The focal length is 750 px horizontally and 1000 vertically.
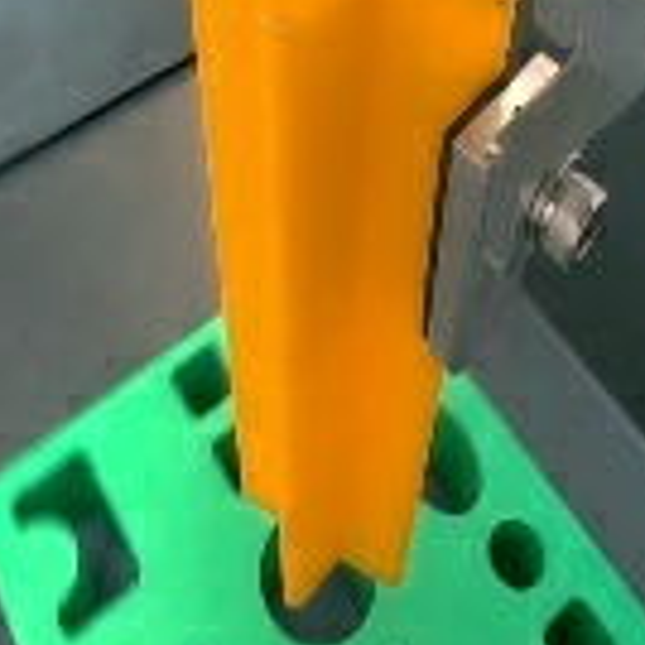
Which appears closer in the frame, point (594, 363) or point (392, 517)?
point (392, 517)

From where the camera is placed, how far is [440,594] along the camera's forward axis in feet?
1.080

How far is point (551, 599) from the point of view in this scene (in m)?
0.330

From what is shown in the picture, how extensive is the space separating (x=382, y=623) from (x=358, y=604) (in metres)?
0.050

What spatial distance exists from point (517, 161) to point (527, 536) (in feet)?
0.853

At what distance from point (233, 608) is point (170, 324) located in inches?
6.57

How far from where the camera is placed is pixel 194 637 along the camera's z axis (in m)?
0.317

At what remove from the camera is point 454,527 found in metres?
0.345

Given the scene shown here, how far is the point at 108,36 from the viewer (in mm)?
530

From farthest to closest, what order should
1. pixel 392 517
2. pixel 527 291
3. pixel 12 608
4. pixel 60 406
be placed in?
1. pixel 527 291
2. pixel 60 406
3. pixel 12 608
4. pixel 392 517

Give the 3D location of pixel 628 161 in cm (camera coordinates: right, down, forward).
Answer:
(15.6, -6.2, 38.4)

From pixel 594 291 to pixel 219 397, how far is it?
21.5 cm

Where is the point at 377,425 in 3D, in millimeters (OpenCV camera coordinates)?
(14, 19, 184)

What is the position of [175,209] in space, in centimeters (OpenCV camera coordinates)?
(-9.6, -5.5, 49.4)

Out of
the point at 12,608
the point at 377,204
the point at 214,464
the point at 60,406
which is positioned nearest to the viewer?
the point at 377,204

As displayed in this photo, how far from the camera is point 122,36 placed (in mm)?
535

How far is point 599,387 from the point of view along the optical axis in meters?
0.440

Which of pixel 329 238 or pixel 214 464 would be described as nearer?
pixel 329 238

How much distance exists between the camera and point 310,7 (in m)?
0.116

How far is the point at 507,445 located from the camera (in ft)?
1.197

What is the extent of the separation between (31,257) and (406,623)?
0.296 m

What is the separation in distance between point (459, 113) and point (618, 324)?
32.5 centimetres

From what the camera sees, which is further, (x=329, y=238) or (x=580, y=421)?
(x=580, y=421)
